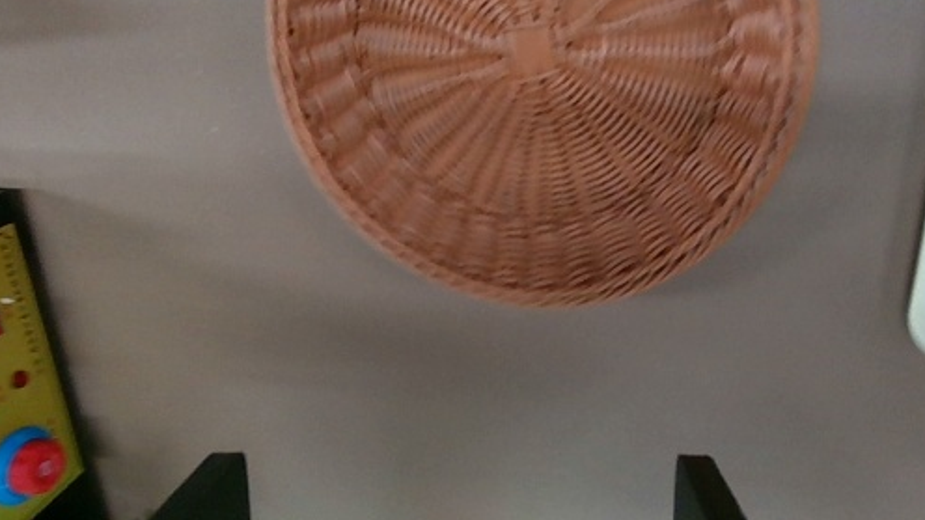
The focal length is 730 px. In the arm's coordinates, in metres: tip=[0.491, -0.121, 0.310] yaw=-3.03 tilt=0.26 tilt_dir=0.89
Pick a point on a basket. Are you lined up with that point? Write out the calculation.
Basket: pixel (543, 21)
Where the gripper would land: (591, 151)
Error right in the image ≈ -0.028 m
Error up in the image ≈ 0.076 m
Image right, in the arm's axes = (cos(yaw), sin(yaw)) = (cos(-3.03), sin(-3.03)) = (-0.994, -0.111)
Image up, in the arm's axes = (-sin(yaw), cos(yaw)) = (0.111, -0.994)
Move = error right * image right + error up * image up = -0.028 * (-0.994, -0.111) + 0.076 * (0.111, -0.994) = (0.036, -0.072) m
New position = tip + move = (0.491, -0.121) + (0.036, -0.072) = (0.527, -0.193) m
Distance to move = sqrt(0.036^2 + (-0.072)^2) = 0.080 m
Lined up (within 0.02 m)? 0.080 >= 0.02, so no
